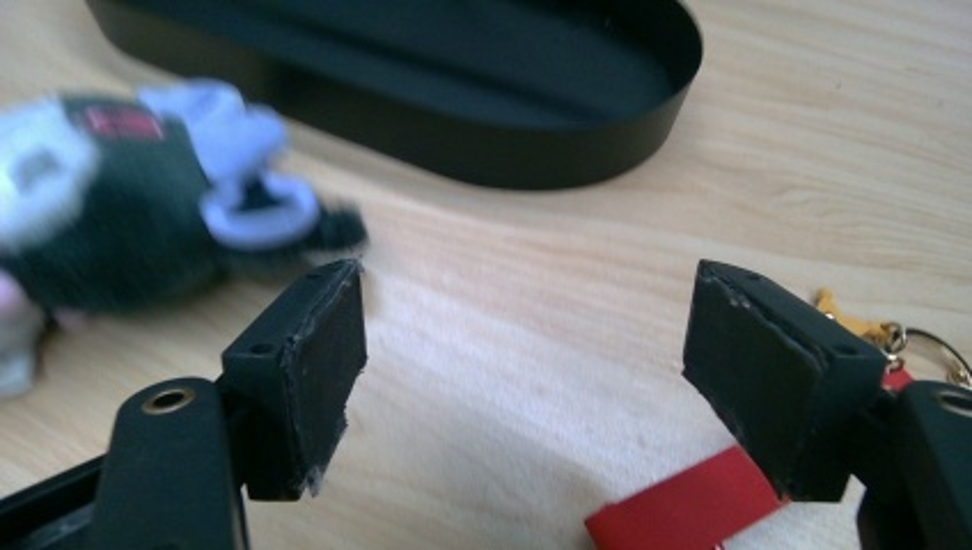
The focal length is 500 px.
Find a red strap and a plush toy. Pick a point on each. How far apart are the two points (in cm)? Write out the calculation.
Red strap: at (707, 503), depth ≈ 11.5 cm
Plush toy: at (150, 207), depth ≈ 11.8 cm
Difference in the image plane ≈ 14.8 cm
Depth difference = 11.8 - 11.5 = 0.3 cm
Total distance = √(difference in the image plane² + depth difference²) = √(14.8² + 0.3²) = 14.8 cm
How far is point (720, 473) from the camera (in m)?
0.120
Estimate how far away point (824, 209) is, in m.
0.194
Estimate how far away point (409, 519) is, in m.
0.119
